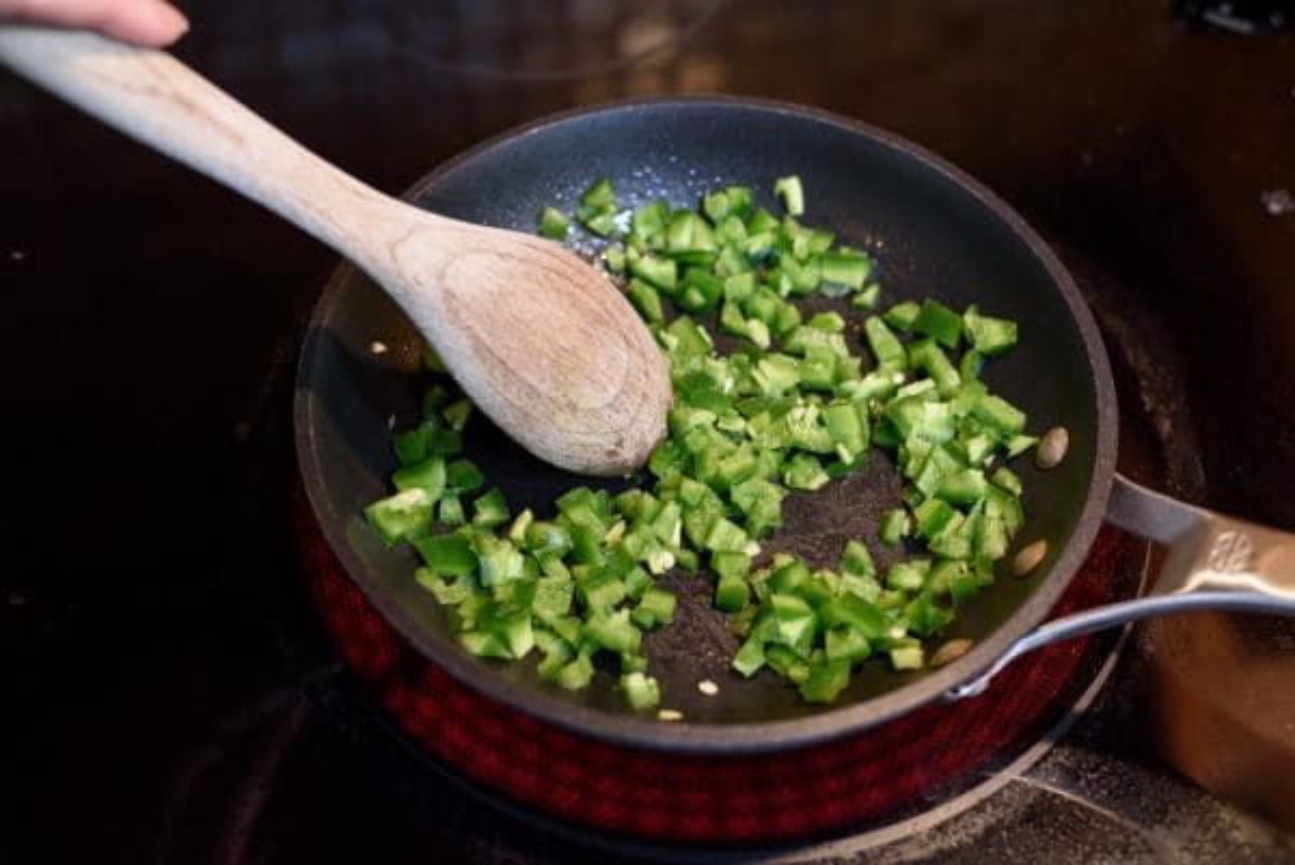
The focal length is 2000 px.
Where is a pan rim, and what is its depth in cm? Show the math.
Location: (741, 730)
Edge pixels: (333, 542), (1116, 438)
Apparent span = √((1116 − 333)² + (542 − 438)²) = 790 px
Physical span ≈ 17.8 cm
Distance from the camera = focal length × physical span ÷ apparent span = 2000 × 17.8 ÷ 790 = 45.1 cm
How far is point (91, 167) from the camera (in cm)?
63.9
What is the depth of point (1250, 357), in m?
0.584
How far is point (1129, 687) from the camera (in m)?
0.515
